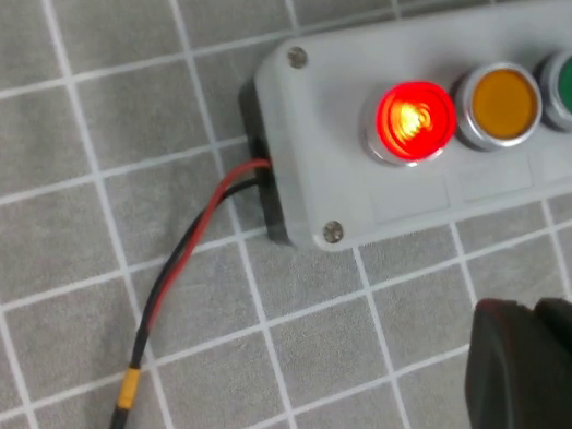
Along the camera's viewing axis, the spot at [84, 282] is 10.1 inches out.
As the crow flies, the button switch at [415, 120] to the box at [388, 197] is 1.0 inches.
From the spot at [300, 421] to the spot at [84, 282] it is 4.2 inches.
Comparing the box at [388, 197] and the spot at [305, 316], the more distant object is the spot at [305, 316].
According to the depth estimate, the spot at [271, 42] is 11.0 inches from the camera.
